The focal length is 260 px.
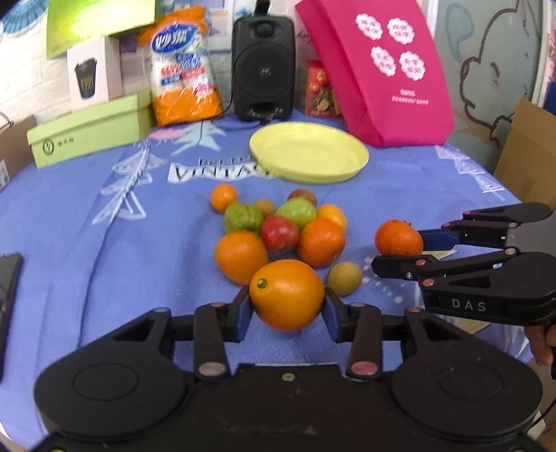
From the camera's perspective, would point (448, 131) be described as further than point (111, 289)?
Yes

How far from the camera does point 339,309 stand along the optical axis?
0.109m

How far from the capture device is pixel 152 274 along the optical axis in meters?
0.203

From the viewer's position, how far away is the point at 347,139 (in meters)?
0.425

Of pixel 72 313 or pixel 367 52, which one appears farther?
pixel 367 52

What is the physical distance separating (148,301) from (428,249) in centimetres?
23.5

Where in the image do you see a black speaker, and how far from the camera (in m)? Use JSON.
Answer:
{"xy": [262, 67], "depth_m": 0.439}

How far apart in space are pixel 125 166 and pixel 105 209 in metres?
0.117

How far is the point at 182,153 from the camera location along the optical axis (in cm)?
38.4

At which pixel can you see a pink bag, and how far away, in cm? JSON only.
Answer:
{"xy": [379, 72], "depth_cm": 42.4}

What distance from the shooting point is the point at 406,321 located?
86mm

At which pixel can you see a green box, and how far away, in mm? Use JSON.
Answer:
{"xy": [89, 130], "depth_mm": 381}

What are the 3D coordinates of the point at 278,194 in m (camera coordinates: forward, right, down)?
(0.314, 0.000, -0.038)

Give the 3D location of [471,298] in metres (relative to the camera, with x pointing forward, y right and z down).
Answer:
(0.098, 0.095, 0.036)

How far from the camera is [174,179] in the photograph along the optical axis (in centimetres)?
32.6

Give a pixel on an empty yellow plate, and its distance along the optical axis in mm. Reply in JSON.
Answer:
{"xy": [309, 156], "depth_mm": 392}

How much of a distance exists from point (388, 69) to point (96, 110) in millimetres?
583

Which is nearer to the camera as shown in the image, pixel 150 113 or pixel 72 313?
pixel 72 313

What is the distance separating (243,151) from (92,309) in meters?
0.316

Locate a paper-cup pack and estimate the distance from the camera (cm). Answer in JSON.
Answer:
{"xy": [185, 65], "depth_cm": 43.9}

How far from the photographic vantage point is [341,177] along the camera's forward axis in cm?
33.1

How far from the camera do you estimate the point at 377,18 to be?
0.421m
